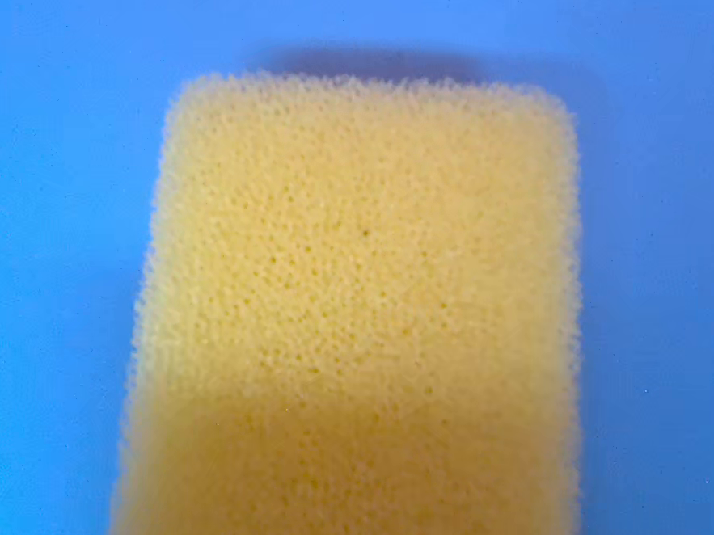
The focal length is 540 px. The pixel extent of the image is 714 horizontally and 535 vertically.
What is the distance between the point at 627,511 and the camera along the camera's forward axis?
10.1cm

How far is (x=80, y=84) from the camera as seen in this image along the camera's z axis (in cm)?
12.7

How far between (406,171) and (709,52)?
83mm

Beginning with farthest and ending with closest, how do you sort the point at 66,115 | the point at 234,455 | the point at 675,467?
the point at 66,115
the point at 675,467
the point at 234,455

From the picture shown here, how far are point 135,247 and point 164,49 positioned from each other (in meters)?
0.046

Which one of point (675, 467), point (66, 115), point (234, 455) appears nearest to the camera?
point (234, 455)

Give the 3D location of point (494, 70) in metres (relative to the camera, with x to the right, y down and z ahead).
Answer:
(0.030, -0.040, 0.130)

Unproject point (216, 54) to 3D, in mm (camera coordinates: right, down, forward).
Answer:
(-33, -45, 129)

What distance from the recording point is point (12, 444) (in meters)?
0.102

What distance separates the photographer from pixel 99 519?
3.86 inches

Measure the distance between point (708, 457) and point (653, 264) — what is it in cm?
3.6

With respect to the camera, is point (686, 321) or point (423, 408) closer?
point (423, 408)

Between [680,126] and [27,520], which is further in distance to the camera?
[680,126]

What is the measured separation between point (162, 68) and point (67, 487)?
8.9 centimetres

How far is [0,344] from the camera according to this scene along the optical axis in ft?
0.354

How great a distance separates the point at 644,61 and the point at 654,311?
54 millimetres

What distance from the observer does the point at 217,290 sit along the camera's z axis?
0.286ft

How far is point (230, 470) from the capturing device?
7.8 centimetres

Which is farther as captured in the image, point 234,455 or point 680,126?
point 680,126

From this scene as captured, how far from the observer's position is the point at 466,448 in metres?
0.080

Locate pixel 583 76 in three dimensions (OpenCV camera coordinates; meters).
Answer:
(0.049, -0.038, 0.129)

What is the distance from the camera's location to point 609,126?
126 mm
